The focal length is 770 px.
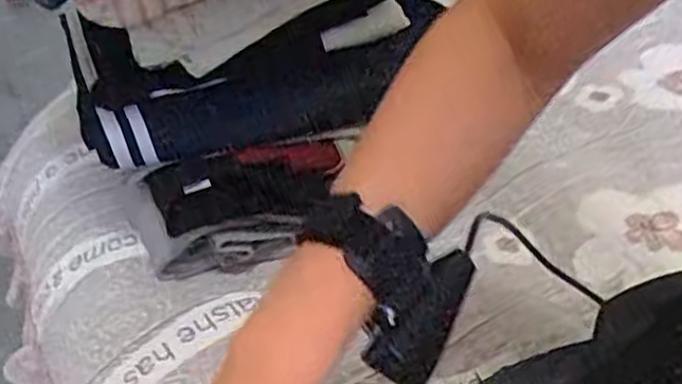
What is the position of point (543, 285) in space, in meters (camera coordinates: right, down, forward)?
(0.158, 0.073, 0.610)

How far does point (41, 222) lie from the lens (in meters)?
0.666

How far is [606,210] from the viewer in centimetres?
64.7

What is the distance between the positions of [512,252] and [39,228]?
0.406 metres

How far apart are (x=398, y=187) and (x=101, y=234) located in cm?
35.8

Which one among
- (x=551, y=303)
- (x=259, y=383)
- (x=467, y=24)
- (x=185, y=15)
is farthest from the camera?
(x=551, y=303)

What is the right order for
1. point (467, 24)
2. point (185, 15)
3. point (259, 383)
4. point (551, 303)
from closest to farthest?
point (259, 383) < point (467, 24) < point (185, 15) < point (551, 303)

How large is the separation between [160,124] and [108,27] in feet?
0.352

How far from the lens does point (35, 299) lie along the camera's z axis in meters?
0.657

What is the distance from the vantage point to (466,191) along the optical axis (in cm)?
38.3

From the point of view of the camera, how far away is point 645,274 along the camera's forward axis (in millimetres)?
598

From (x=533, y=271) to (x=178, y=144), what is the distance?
309 millimetres

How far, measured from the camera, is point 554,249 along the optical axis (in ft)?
2.073

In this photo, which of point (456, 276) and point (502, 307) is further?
point (502, 307)

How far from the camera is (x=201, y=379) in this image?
0.533 meters

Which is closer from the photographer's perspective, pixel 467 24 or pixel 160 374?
pixel 467 24

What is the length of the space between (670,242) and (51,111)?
0.582 meters

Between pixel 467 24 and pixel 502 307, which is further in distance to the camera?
pixel 502 307

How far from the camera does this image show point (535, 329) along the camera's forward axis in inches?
22.45

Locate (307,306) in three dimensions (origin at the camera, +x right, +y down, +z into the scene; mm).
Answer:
(-15, 50, 339)

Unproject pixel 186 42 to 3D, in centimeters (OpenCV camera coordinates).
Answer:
(-11.2, -10.8, 55.0)

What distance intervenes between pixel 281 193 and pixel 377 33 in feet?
0.597

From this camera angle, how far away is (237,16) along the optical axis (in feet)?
1.836
